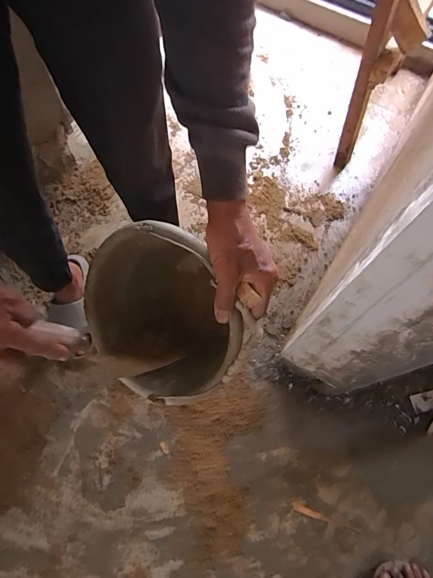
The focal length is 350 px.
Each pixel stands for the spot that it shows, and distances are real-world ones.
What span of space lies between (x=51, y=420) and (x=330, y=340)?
25.76 inches

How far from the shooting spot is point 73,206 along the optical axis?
1023mm

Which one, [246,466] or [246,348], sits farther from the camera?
[246,466]

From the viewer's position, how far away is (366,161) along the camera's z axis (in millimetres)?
1122

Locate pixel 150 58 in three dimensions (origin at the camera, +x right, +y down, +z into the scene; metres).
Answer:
(-0.083, -0.292, 0.448)

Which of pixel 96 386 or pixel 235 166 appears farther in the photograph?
pixel 96 386

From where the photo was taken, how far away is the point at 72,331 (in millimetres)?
431

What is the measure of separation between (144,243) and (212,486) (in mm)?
567

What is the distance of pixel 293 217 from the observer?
3.436 feet

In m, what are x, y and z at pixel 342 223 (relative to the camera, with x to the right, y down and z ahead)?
(0.367, -0.192, 1.033)

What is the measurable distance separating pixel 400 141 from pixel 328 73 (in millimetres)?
384

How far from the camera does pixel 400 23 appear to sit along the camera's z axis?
2.596 feet

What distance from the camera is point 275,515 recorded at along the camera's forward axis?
75.7cm

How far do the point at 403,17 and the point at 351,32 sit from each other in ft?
1.976

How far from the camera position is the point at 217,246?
0.378 metres

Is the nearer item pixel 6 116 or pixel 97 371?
pixel 6 116

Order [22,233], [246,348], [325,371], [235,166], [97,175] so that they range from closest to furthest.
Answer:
1. [235,166]
2. [246,348]
3. [22,233]
4. [325,371]
5. [97,175]

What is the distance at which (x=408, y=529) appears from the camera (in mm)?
746

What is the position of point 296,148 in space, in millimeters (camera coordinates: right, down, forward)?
(258, -450, 1135)

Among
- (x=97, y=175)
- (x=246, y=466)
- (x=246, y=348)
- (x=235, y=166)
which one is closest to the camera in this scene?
(x=235, y=166)

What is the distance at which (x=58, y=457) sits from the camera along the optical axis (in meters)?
0.783

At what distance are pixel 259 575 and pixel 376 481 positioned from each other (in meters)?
0.315

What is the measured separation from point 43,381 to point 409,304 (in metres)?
0.803
